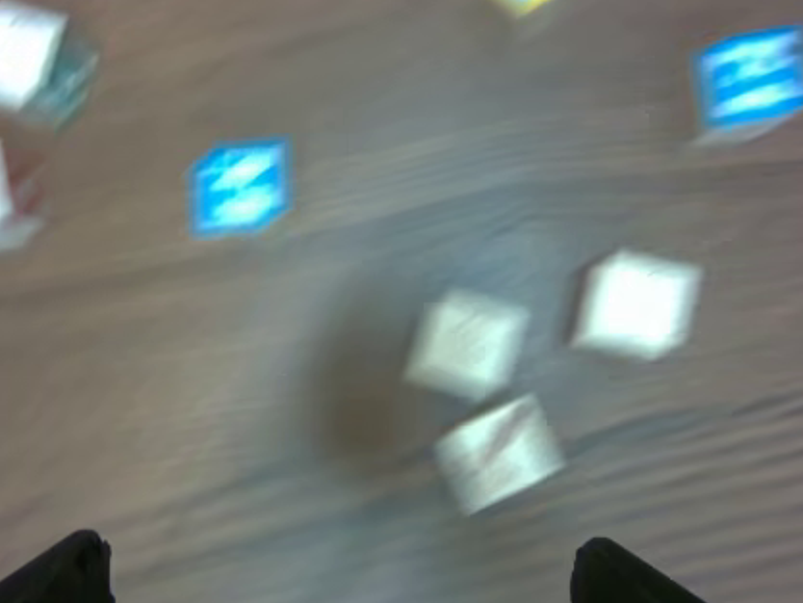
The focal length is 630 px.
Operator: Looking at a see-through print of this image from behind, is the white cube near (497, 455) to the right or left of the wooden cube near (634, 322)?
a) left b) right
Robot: b) right
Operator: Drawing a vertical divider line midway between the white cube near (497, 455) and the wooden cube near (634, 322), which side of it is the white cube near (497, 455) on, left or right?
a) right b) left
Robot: b) left
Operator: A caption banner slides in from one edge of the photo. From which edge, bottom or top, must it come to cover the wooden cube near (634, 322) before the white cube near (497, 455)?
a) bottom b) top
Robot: b) top
